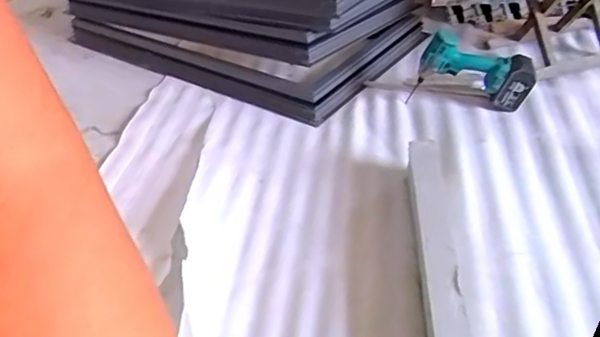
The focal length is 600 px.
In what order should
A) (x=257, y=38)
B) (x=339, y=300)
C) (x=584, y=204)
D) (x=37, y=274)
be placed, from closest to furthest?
(x=37, y=274) < (x=339, y=300) < (x=584, y=204) < (x=257, y=38)

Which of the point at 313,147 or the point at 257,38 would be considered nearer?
the point at 313,147

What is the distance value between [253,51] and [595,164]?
0.89 m

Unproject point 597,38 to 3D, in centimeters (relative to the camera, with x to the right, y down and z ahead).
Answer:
(81.7, -35.8, 163.9)

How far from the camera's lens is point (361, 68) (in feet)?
5.60

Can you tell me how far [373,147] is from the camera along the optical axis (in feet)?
4.57

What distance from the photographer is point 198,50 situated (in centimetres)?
173.1

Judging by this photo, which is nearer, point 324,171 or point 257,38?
point 324,171

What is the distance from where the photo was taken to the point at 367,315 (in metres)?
1.02

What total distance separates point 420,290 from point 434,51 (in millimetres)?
640

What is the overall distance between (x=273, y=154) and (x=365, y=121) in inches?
10.07

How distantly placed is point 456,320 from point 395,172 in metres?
0.46

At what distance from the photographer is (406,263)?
1.06 meters

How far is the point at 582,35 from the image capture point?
1.70m

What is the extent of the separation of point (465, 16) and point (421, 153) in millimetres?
860

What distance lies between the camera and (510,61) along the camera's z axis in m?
1.40

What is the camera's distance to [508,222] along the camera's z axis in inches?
52.60

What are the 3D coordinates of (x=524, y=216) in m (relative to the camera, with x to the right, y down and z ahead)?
(0.495, 0.105, 1.317)

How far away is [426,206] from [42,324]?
996 millimetres

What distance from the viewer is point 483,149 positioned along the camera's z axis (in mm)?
1385

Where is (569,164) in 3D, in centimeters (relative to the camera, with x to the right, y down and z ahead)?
(57.6, -0.9, 127.5)

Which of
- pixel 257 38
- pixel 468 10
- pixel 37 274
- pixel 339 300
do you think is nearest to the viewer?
pixel 37 274

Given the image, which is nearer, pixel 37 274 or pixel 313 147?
pixel 37 274
